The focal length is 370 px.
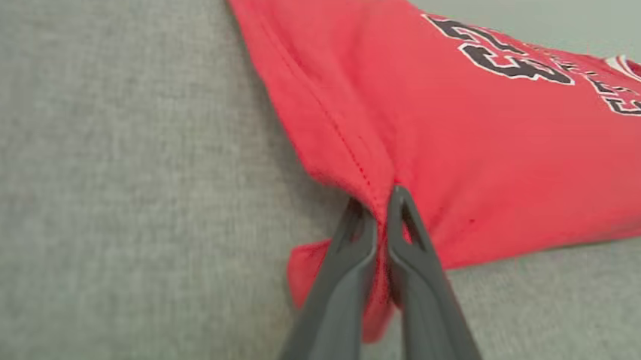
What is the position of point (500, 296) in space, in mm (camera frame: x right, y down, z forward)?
(62, 40, 117)

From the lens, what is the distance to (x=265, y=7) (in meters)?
0.158

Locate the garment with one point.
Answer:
(527,143)

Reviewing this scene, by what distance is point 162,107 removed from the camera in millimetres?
118

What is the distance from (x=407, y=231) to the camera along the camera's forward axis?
89mm

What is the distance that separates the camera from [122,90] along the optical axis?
0.117 meters

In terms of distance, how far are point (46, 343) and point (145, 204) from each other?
0.118 feet

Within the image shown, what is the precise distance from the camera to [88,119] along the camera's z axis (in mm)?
108

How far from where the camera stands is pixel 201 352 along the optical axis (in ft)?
0.278

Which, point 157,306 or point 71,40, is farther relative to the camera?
point 71,40

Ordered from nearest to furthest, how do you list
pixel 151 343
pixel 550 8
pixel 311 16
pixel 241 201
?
pixel 151 343 → pixel 241 201 → pixel 311 16 → pixel 550 8

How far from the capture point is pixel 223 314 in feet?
0.296

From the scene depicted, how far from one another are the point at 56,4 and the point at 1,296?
100mm

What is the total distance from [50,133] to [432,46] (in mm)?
147

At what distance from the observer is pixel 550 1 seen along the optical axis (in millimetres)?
545

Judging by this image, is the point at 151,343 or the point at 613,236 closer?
the point at 151,343

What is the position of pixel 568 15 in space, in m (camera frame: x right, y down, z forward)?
(0.430, -0.289, 0.572)
